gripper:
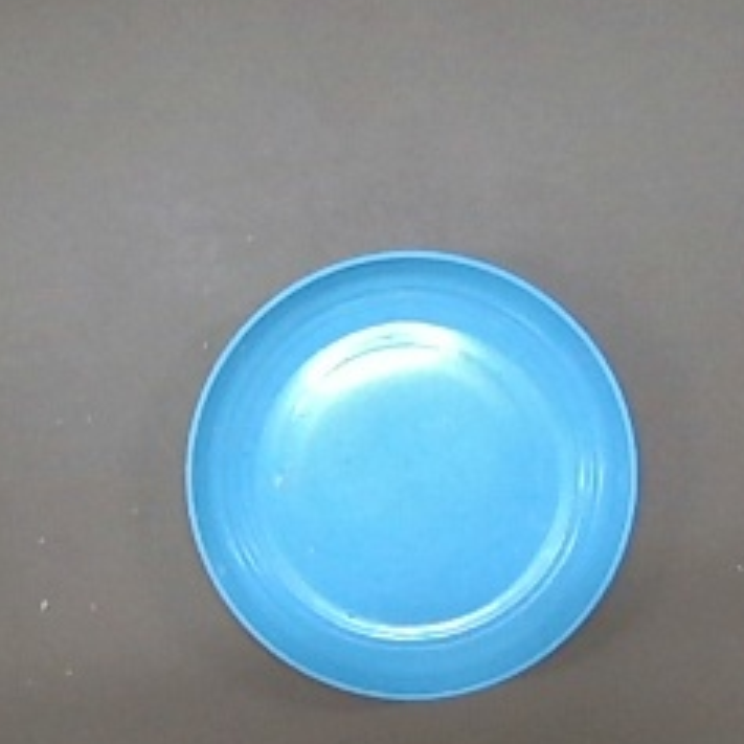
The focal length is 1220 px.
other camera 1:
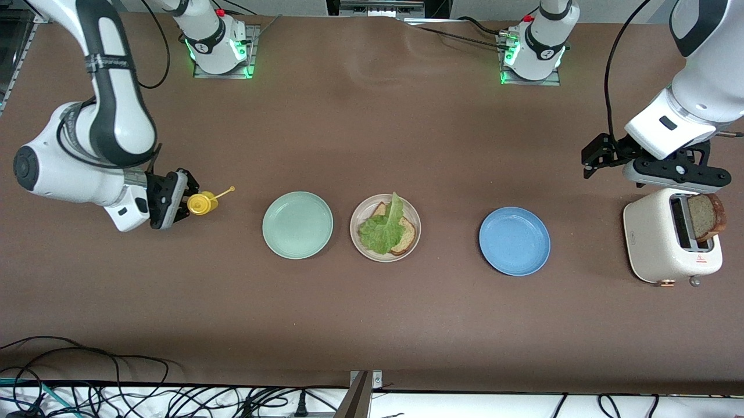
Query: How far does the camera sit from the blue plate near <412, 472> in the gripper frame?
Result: I'd say 21.8 in.
